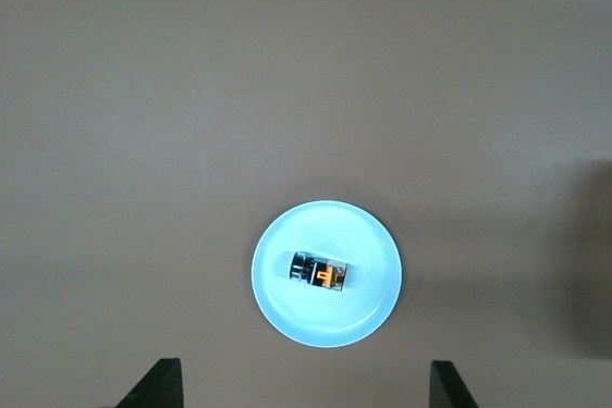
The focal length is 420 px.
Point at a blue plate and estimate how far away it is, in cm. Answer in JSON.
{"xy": [318, 317], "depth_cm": 54.5}
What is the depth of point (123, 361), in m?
0.56
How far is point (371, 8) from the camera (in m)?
0.51
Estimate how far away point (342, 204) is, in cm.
51.3
